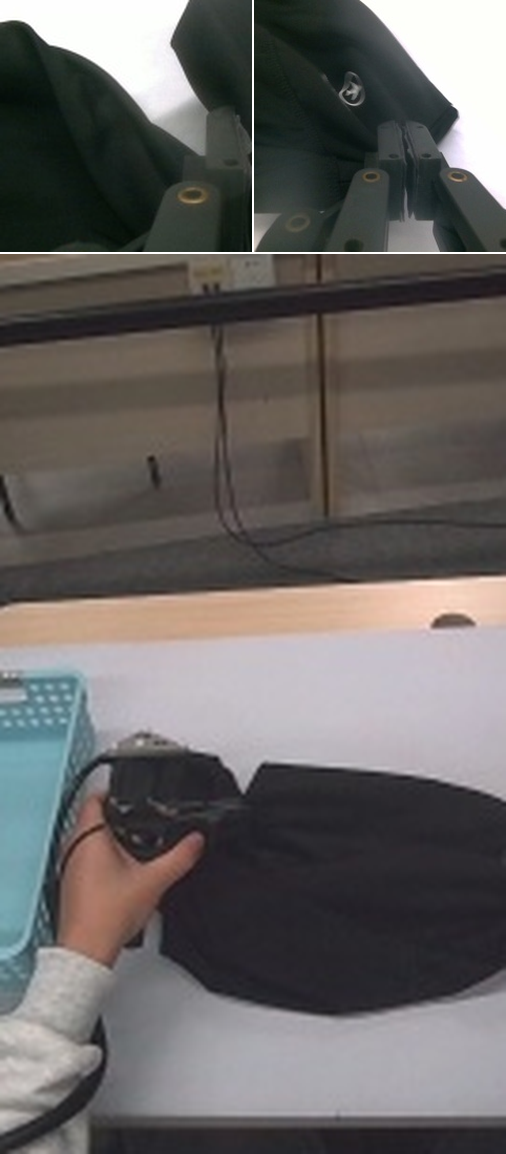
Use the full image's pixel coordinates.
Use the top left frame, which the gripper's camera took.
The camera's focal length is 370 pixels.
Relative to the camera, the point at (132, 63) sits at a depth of 0.171 m.
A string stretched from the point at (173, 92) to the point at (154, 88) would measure 0.009 m.
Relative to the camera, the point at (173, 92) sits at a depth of 0.166 m.
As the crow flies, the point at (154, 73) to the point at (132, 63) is 0.011 m.
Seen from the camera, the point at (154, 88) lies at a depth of 0.166 m.
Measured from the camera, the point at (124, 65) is 0.170 m away.
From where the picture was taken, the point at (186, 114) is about 0.162 m away.
